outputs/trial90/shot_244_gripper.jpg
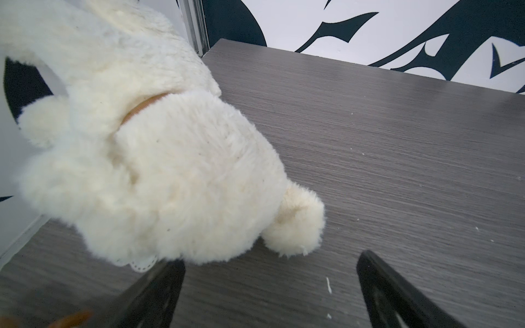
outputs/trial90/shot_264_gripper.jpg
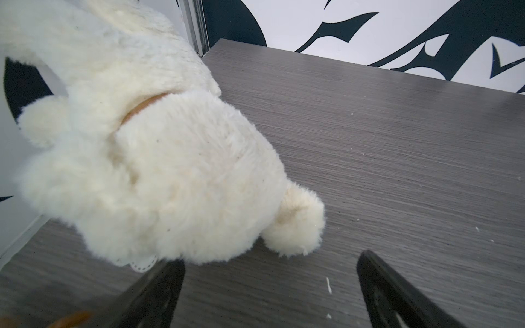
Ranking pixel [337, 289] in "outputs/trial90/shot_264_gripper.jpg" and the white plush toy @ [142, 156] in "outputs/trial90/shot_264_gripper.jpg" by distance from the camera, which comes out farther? Pixel [337, 289] in "outputs/trial90/shot_264_gripper.jpg".
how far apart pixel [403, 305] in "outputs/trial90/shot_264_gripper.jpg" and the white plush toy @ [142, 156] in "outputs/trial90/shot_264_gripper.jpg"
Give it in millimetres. 121 millimeters.
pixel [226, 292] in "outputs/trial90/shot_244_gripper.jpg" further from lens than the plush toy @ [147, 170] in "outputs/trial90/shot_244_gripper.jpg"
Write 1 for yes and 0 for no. 1
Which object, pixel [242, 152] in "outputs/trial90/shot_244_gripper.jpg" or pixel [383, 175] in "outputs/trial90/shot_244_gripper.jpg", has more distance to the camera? Pixel [383, 175] in "outputs/trial90/shot_244_gripper.jpg".
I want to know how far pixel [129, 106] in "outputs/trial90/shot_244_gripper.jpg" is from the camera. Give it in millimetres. 118 millimeters.
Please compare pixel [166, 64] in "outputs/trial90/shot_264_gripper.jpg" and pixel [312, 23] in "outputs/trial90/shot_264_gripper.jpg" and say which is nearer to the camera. Pixel [166, 64] in "outputs/trial90/shot_264_gripper.jpg".
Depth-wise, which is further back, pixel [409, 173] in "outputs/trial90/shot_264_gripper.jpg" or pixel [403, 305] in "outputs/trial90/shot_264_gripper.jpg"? Pixel [409, 173] in "outputs/trial90/shot_264_gripper.jpg".
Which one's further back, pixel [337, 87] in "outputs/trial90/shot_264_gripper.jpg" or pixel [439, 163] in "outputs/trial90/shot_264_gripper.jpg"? Pixel [337, 87] in "outputs/trial90/shot_264_gripper.jpg".
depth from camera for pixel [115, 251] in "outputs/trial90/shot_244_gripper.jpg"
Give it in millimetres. 80 millimeters.
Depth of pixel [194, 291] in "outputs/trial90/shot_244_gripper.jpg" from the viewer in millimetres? 138 millimeters.
